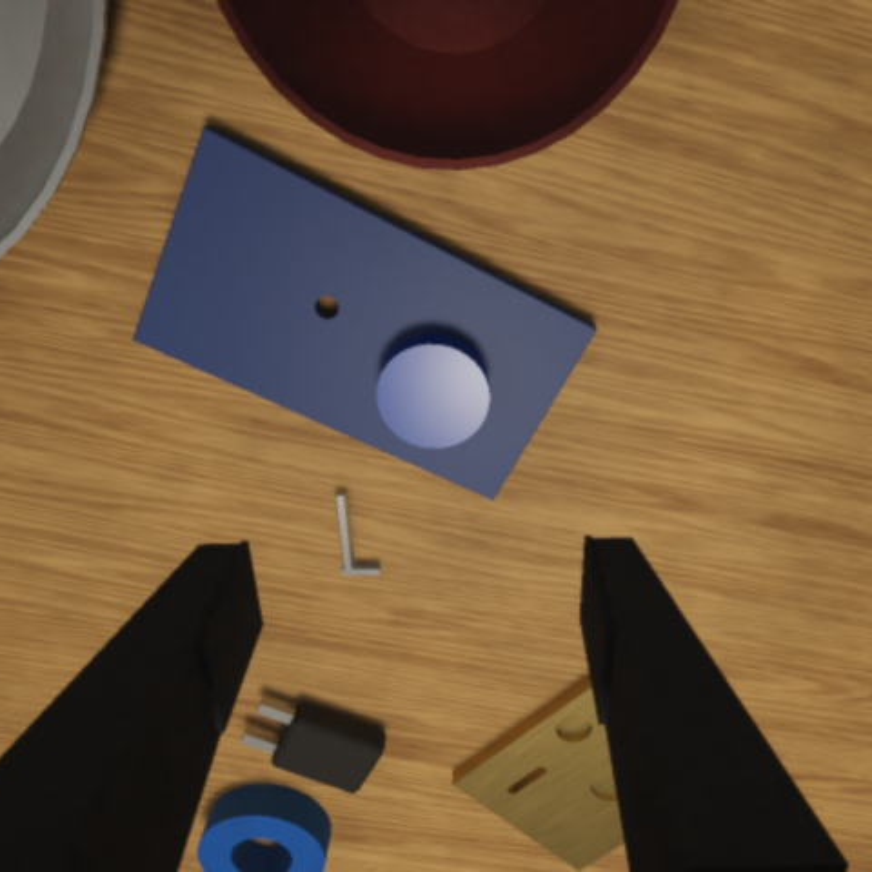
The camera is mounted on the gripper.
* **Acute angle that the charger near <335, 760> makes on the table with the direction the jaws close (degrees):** 28 degrees
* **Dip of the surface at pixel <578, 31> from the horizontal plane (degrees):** 47 degrees
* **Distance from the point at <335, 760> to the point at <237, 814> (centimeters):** 6.3cm
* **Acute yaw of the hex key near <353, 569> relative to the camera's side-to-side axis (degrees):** 88 degrees
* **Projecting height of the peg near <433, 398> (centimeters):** 1.2cm
